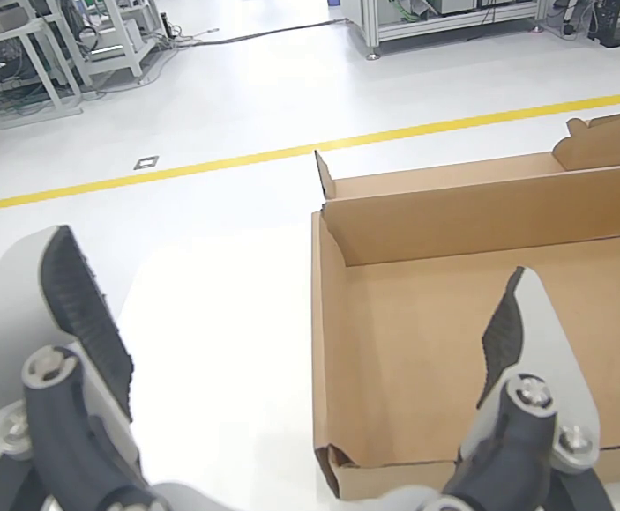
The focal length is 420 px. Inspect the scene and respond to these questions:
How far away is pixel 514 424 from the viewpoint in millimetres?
74

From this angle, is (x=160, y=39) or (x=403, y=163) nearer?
(x=403, y=163)

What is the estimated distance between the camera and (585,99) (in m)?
2.116

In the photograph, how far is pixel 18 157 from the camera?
8.898 feet

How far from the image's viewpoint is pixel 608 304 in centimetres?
32.6

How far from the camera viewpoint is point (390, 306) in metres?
0.357

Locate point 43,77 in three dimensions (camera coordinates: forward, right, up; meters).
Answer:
(3.149, -2.108, 1.408)

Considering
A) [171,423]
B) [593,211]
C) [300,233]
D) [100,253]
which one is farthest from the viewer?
[100,253]

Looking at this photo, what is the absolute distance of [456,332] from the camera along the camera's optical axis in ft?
1.078

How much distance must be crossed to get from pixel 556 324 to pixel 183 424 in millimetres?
283

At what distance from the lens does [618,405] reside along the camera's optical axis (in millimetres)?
267

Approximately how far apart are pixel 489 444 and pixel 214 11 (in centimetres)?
535.8

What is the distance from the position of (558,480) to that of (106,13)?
14.233 ft

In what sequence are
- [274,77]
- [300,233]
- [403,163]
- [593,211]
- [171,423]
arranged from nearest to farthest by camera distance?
[171,423], [593,211], [300,233], [403,163], [274,77]

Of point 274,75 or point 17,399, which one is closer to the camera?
point 17,399

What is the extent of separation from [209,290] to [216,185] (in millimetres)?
1700

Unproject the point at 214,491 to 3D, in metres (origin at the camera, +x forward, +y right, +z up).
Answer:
(0.273, -0.063, -0.155)

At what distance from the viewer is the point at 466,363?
1.009 ft

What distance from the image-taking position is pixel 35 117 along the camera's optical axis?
128.23 inches

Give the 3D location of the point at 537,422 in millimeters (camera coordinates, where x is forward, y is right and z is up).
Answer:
(75, 40, -29)

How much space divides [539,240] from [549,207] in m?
0.031

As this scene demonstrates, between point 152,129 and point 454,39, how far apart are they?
7.210 feet

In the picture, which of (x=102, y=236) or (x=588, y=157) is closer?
(x=588, y=157)
